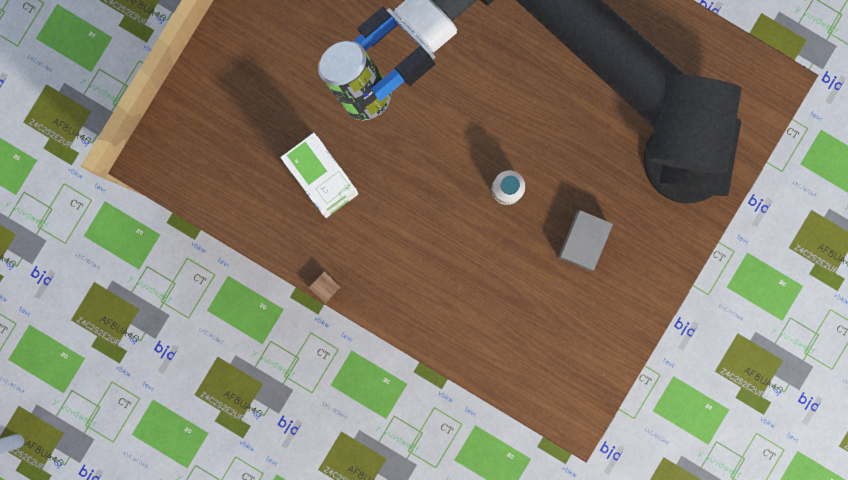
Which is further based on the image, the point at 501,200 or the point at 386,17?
the point at 501,200

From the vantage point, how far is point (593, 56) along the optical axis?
292.0cm

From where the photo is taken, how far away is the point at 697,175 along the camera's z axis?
3.183 m

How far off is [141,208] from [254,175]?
0.831 metres

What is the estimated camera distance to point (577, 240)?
3320 mm

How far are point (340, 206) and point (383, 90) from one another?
397 mm

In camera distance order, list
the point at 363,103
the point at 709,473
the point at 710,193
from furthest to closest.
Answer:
1. the point at 709,473
2. the point at 710,193
3. the point at 363,103

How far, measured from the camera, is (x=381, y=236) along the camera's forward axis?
338.9 centimetres

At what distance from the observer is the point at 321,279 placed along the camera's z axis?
3.349 m

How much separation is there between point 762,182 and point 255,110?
123.2 cm

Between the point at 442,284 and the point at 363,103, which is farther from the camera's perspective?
the point at 442,284

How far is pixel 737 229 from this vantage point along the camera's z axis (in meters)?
4.174

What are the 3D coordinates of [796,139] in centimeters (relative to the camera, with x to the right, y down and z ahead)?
(74.3, -20.0, 418.1)

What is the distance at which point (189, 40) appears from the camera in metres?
3.398

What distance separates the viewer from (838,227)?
417.5 centimetres

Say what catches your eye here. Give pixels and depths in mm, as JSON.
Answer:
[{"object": "box", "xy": [319, 175], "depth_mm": 3219}, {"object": "cube", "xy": [324, 287], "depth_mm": 3349}]

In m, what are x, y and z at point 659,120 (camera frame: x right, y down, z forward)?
(0.320, -0.162, 2.851)

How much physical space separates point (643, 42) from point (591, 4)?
0.315 ft
